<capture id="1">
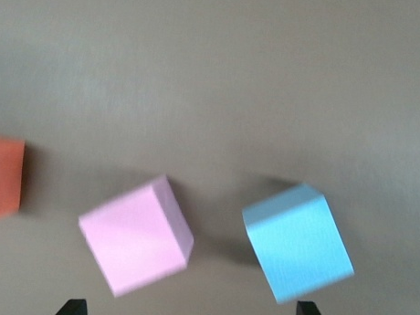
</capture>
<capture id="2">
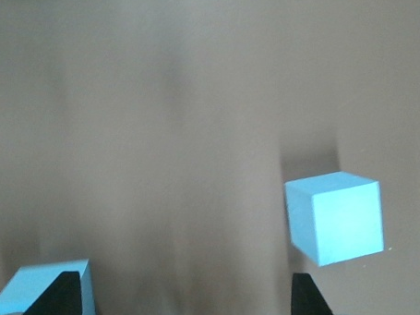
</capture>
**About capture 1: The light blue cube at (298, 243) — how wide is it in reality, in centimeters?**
6.0 centimeters

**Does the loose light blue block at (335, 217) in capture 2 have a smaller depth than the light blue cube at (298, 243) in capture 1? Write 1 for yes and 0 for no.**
0

